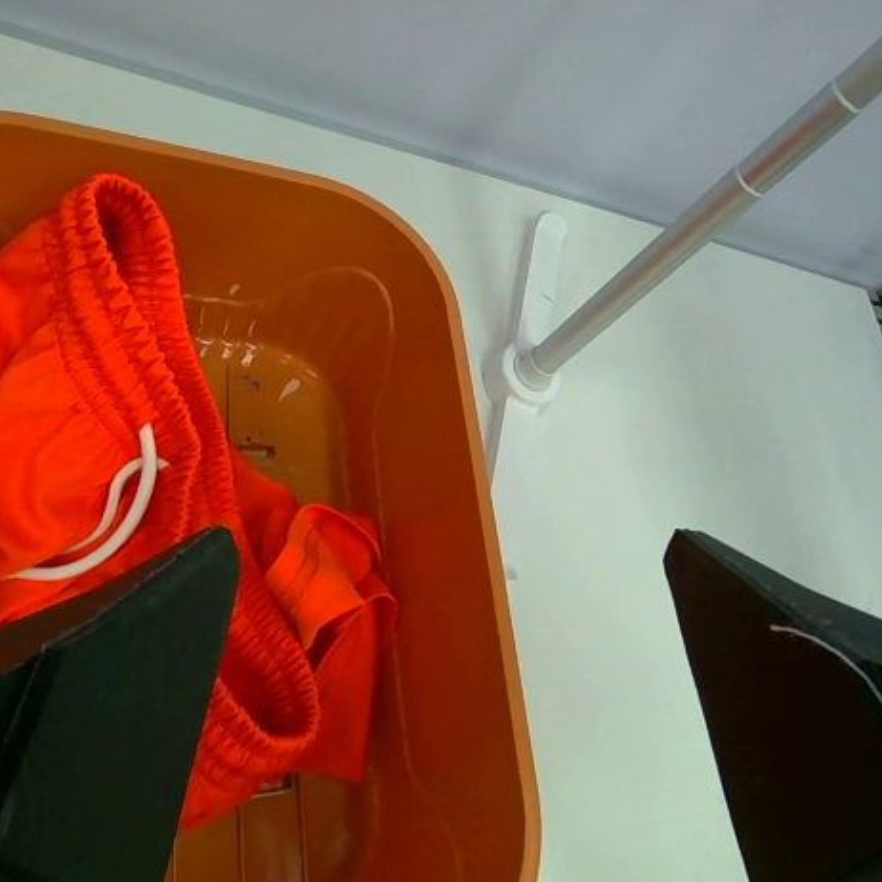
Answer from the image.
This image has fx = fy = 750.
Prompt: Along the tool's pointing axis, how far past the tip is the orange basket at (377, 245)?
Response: Close to 27.1 centimetres.

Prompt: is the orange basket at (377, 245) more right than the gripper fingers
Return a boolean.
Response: false

